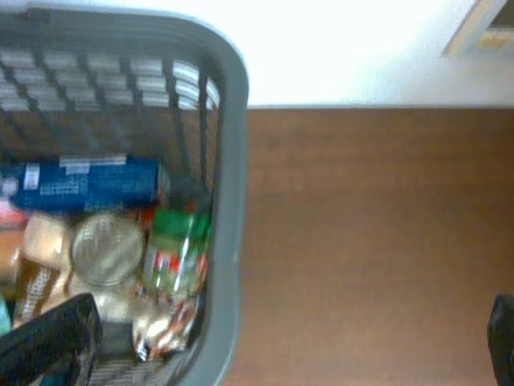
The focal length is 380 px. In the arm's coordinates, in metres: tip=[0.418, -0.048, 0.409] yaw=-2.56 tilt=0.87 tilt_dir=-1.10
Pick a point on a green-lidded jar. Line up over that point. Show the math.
Green-lidded jar: pixel (175, 269)
Going straight down, the gripper lands at: (253, 342)
Offset right in the image ≈ -0.088 m
Offset up in the image ≈ 0.067 m
Image right, in the arm's axes = (cos(yaw), sin(yaw)) = (cos(-2.56), sin(-2.56)) = (-0.836, -0.549)
Image up, in the arm's axes = (-sin(yaw), cos(yaw)) = (0.549, -0.836)
Move = offset right × image right + offset up × image up = -0.088 × (-0.836, -0.549) + 0.067 × (0.549, -0.836) = (0.110, -0.008) m
Goal = tip + move = (0.418, -0.048) + (0.110, -0.008) = (0.528, -0.056) m
Length of the move = √(0.110² + (-0.008)²) = 0.110 m
Lined up already (within 0.02 m)? 0.110 ≥ 0.02, so no
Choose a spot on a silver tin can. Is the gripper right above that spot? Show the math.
Silver tin can: pixel (110, 240)
Going straight down, the gripper lands at: (253, 342)
Offset right in the image ≈ -0.161 m
Offset up in the image ≈ 0.096 m
Image right, in the arm's axes = (cos(yaw), sin(yaw)) = (cos(-2.56), sin(-2.56)) = (-0.836, -0.549)
Image up, in the arm's axes = (-sin(yaw), cos(yaw)) = (0.549, -0.836)
Move = offset right × image right + offset up × image up = -0.161 × (-0.836, -0.549) + 0.096 × (0.549, -0.836) = (0.187, 0.008) m
Goal = tip + move = (0.418, -0.048) + (0.187, 0.008) = (0.605, -0.040) m
Length of the move = √(0.187² + 0.008²) = 0.187 m
Lined up (within 0.02 m)? 0.187 ≥ 0.02, so no
